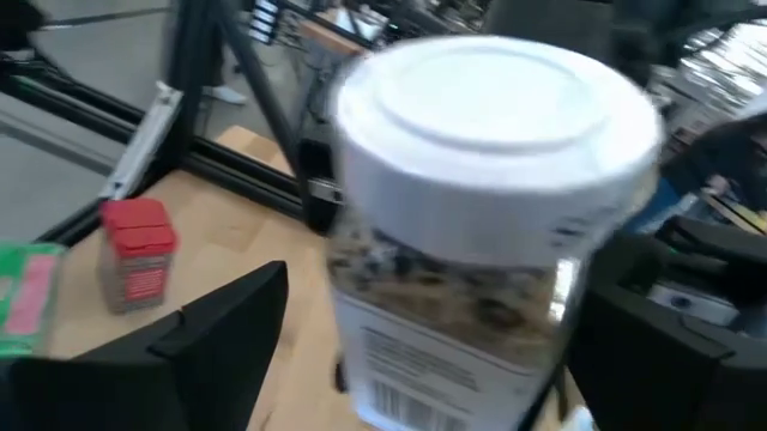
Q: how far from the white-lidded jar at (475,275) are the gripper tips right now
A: 4.9cm
